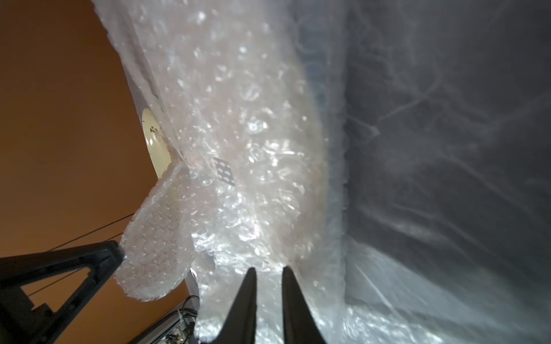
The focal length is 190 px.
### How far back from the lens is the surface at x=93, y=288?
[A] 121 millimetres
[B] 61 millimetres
A

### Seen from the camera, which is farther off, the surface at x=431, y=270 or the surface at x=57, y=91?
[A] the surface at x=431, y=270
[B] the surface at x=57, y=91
B

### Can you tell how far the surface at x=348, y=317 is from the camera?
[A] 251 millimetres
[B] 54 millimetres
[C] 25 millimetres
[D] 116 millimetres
D

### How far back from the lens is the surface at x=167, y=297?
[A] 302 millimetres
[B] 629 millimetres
B

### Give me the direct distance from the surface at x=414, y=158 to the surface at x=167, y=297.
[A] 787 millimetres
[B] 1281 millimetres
A

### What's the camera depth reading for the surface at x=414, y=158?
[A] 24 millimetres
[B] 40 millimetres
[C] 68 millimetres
C

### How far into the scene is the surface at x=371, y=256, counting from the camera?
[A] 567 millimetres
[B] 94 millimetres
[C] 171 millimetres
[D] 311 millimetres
B

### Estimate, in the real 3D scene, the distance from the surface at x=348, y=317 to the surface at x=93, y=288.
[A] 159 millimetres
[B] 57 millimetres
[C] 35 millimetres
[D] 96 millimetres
A

